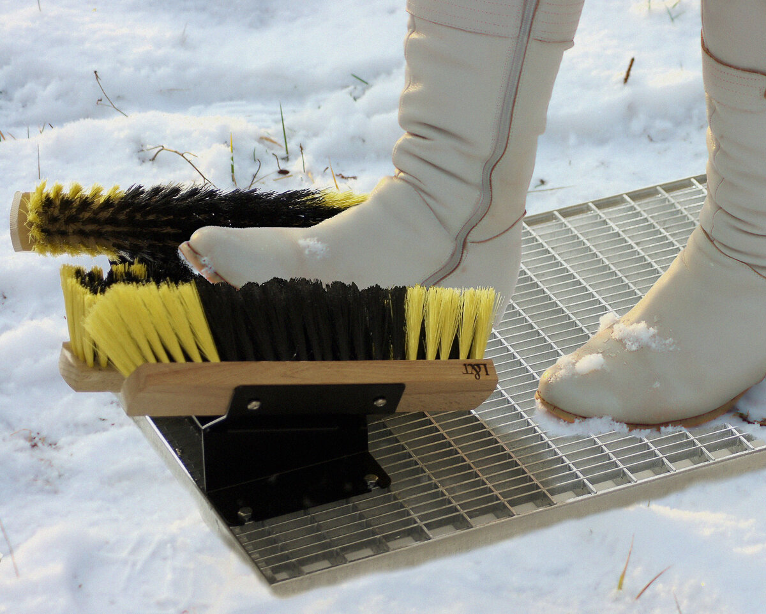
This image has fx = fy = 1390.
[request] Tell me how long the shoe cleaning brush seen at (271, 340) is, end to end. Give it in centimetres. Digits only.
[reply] 27.0
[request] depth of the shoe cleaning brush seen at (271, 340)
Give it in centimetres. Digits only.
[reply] 91.7
